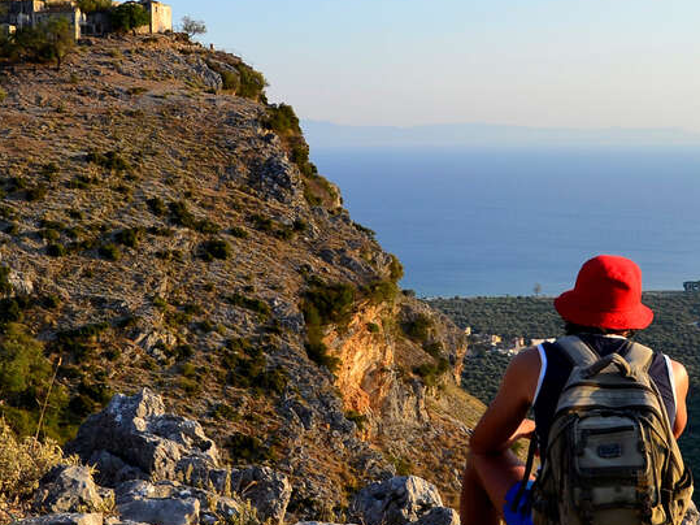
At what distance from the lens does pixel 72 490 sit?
597cm

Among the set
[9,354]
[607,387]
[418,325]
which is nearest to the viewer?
[607,387]

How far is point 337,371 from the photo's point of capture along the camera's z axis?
1220 inches

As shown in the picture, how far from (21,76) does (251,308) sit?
76.6 ft

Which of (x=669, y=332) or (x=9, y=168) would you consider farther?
(x=669, y=332)

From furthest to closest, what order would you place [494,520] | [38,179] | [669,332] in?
1. [669,332]
2. [38,179]
3. [494,520]

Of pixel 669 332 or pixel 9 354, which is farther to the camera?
pixel 669 332

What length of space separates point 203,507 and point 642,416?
14.1 feet

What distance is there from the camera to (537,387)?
315 cm

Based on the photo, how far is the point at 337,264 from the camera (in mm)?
36153

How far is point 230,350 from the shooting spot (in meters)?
28.3

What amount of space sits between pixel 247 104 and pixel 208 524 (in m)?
40.9

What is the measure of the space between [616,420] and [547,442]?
12.3 inches

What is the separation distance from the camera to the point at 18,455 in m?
6.06

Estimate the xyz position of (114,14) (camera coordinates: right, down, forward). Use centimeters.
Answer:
(-1554, -1631, 5246)

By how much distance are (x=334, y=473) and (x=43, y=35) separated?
32.7 m

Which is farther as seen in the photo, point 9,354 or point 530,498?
point 9,354

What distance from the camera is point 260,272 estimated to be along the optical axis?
33.0 metres

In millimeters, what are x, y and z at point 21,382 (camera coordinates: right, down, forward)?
(-8994, 3279, 21808)

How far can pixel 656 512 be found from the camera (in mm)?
2979

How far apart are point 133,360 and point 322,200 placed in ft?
60.4

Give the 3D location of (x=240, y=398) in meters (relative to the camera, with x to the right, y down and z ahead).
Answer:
(-3.61, 4.40, 26.68)

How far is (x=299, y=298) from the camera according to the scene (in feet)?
107
